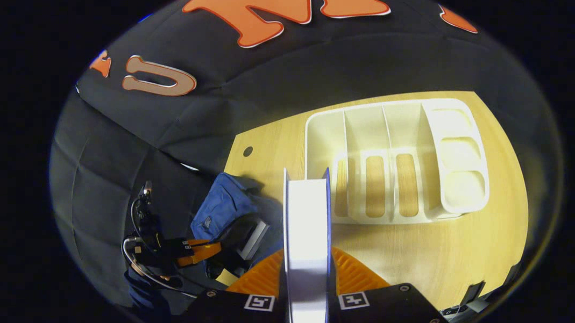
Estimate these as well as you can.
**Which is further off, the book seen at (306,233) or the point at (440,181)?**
point at (440,181)

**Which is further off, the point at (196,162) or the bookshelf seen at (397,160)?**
point at (196,162)

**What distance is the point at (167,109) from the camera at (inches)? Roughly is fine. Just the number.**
22

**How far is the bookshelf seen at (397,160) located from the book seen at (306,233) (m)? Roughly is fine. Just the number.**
0.38

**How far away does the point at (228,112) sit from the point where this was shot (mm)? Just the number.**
636

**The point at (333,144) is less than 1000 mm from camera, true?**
Yes.

